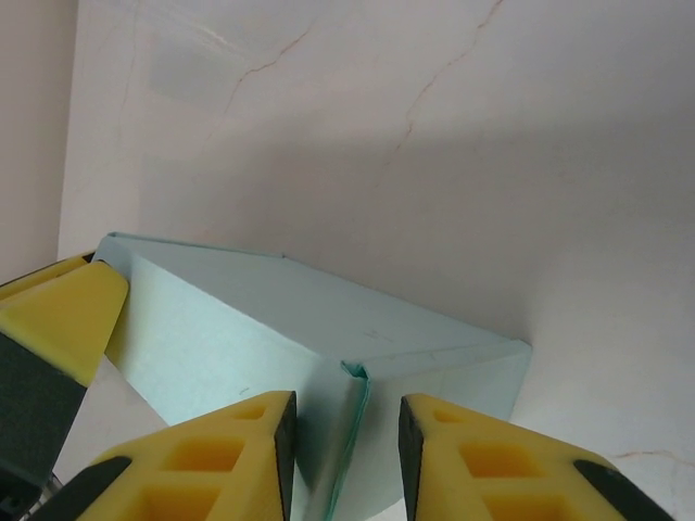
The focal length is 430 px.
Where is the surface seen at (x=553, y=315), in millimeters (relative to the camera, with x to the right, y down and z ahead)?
(77, 20, 157)

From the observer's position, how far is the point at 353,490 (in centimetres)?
9.6

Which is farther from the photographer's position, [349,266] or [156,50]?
[156,50]

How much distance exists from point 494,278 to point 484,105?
7.3 cm

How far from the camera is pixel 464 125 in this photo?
185 mm

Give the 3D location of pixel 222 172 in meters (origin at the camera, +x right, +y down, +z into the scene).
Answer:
(-0.090, -0.065, 0.311)

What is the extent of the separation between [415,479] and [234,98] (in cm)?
29.2

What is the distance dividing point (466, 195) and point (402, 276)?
1.85 inches

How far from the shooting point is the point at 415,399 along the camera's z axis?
0.280ft

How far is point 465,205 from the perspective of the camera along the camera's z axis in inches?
7.18

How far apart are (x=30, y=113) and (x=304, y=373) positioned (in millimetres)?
691

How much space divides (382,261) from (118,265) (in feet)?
0.377

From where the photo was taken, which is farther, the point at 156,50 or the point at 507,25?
the point at 156,50

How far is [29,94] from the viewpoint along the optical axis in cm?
58.7

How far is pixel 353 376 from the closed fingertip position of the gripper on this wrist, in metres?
0.010

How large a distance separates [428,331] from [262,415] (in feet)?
0.258

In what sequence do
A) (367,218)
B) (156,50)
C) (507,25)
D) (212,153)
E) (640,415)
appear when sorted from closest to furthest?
(640,415) < (507,25) < (367,218) < (212,153) < (156,50)

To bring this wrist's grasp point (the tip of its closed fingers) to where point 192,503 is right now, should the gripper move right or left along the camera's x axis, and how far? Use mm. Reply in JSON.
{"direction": "left", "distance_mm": 23}

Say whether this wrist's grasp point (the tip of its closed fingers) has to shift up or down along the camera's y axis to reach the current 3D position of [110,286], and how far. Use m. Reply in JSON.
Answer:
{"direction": "up", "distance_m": 0.025}

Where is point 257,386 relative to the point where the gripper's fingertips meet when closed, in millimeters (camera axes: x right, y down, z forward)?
(-23, -2, 14)

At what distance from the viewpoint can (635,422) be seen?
5.42 inches

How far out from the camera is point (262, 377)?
107 millimetres

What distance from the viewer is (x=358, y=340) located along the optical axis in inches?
4.47

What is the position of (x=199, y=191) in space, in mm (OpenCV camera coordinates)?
(-113, -54, 330)

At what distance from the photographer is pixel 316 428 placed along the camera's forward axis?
0.093 metres

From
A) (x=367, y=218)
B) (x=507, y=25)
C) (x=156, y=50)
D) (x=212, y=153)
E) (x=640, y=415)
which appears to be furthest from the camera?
(x=156, y=50)
